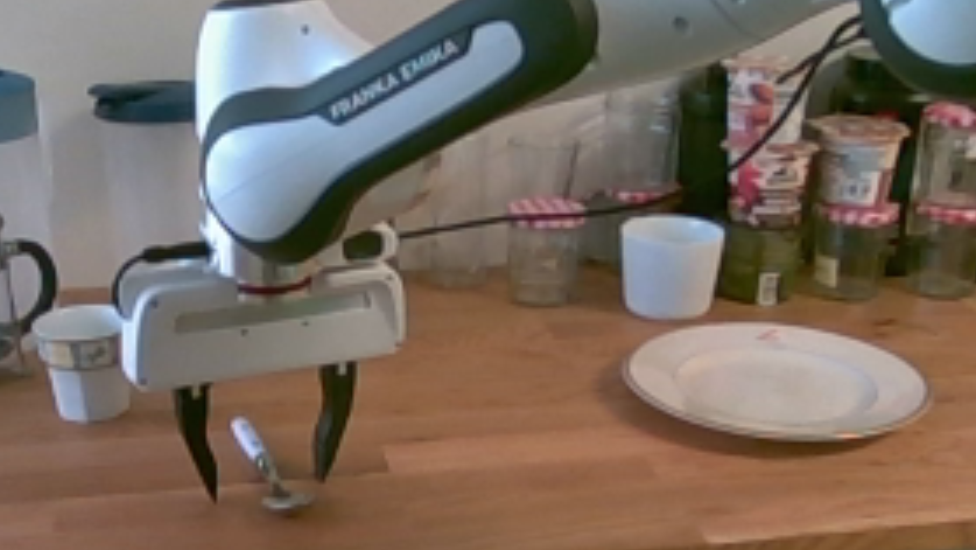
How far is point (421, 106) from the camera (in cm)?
72.4
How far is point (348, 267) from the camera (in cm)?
95.5
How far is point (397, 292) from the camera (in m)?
0.990
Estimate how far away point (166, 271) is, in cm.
93.4
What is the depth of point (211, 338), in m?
0.952
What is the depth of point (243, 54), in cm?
86.0
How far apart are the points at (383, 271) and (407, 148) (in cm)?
24.3
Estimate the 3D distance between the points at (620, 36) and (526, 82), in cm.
5.1
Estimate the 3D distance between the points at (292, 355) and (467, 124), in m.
0.305
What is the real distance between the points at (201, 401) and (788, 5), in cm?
48.3
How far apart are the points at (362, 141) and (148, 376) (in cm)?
27.7
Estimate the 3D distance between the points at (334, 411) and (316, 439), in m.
0.032
